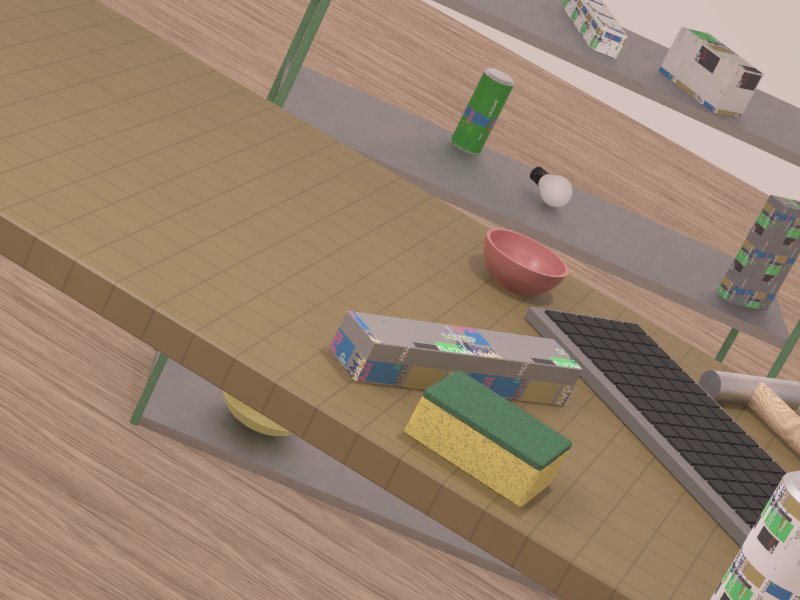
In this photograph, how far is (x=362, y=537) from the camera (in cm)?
346.9

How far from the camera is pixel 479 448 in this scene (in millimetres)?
1574

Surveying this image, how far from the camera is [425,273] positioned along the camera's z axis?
1.897 meters

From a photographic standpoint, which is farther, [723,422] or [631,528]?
[723,422]

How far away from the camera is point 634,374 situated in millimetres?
1856

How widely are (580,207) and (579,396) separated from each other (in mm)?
1732

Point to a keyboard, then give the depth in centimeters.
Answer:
(669, 415), 180.6 centimeters

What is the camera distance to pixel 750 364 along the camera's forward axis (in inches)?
195.91

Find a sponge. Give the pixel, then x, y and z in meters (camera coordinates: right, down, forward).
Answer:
(488, 437), at (0.063, 0.098, 1.569)

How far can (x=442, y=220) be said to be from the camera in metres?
2.034

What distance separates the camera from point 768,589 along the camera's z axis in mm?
1504

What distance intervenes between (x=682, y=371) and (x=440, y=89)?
3.954m

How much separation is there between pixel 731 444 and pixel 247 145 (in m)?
0.515

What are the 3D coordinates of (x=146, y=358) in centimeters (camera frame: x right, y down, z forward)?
(-42.6, 9.8, 368.8)

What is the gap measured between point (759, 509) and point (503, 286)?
0.345m

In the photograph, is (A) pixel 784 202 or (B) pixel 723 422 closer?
(B) pixel 723 422

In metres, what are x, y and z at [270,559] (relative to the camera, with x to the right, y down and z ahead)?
(-0.194, 0.388, 3.285)

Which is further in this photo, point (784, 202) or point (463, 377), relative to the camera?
point (784, 202)

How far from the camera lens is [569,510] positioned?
160.5 cm
